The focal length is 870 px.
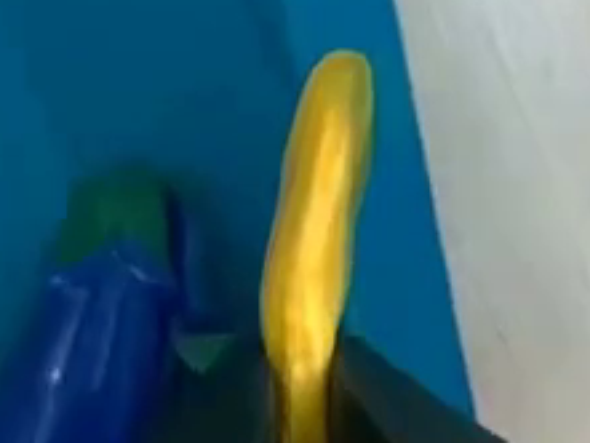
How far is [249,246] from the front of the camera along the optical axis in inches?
6.34

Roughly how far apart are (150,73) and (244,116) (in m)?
0.019

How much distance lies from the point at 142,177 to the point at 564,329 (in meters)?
0.081

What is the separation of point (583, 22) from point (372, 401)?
10.4cm

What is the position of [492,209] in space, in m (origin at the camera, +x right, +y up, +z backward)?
(0.036, 0.002, -0.162)

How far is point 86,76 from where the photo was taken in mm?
162

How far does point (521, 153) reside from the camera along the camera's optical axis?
0.162 metres

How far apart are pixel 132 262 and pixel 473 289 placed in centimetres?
6.3

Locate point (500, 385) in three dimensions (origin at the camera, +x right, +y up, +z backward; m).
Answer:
(0.037, -0.030, -0.160)

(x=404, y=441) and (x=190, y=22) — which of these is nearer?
(x=404, y=441)

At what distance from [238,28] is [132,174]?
0.113ft

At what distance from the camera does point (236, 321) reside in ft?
0.526

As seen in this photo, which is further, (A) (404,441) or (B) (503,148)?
(B) (503,148)

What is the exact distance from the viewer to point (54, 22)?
0.534 ft

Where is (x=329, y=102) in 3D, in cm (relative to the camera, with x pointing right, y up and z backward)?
(0.4, 1.5, -11.3)

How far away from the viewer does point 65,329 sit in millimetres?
137

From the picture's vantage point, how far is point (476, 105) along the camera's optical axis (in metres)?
0.163

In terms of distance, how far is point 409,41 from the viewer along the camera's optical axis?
16.3 cm

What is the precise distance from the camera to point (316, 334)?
9.9 cm

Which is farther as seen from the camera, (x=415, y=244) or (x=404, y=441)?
(x=415, y=244)

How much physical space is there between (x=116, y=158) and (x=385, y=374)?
0.277ft
